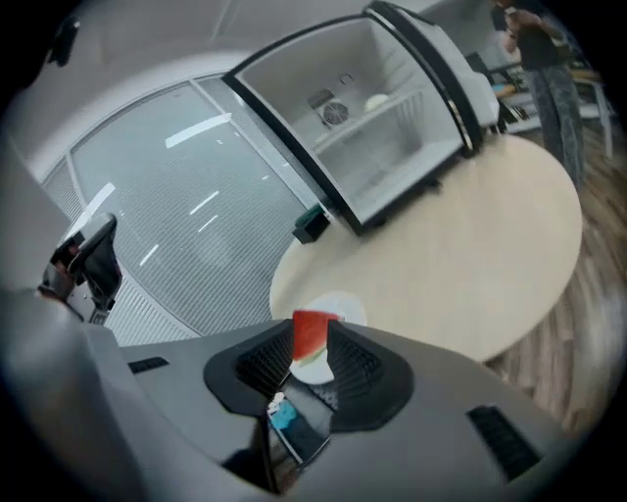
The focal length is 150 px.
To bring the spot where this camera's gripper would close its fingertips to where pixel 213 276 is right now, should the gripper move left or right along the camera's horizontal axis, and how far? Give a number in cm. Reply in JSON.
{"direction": "left", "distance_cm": 54.7}

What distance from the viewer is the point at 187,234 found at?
674 mm

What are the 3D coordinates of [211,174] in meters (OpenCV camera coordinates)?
(-0.632, -0.476, 0.761)

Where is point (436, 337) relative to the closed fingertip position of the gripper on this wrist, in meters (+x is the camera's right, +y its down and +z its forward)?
(0.140, 0.041, 0.012)

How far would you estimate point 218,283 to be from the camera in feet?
2.44

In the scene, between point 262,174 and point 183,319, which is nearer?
point 183,319

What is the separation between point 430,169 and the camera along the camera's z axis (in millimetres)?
270

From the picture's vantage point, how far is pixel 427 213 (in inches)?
10.16

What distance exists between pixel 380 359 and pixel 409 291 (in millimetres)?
165

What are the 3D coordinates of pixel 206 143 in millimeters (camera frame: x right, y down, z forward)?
(-709, -711, 736)

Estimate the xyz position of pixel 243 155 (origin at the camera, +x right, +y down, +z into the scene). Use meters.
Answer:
(-0.481, -0.660, 0.876)

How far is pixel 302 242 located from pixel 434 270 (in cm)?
51.8

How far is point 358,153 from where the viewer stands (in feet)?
1.41

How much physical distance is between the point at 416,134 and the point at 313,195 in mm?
864

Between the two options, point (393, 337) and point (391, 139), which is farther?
point (391, 139)

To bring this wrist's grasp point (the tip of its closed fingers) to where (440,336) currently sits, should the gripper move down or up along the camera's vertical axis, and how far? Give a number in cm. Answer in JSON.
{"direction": "down", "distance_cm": 3.9}

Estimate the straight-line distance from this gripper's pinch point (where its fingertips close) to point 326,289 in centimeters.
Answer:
21.9

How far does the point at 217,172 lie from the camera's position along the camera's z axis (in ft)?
2.57

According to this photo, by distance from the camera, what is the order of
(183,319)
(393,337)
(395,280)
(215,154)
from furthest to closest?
(215,154) → (183,319) → (395,280) → (393,337)

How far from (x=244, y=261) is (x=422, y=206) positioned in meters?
0.88

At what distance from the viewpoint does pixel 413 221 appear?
0.27m

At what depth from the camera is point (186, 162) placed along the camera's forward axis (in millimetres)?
671

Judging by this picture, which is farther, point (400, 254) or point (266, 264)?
point (266, 264)

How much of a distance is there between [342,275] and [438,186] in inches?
12.07

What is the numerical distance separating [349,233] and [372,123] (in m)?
0.39

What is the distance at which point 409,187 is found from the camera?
285 mm

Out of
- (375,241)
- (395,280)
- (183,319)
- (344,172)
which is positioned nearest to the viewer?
(395,280)
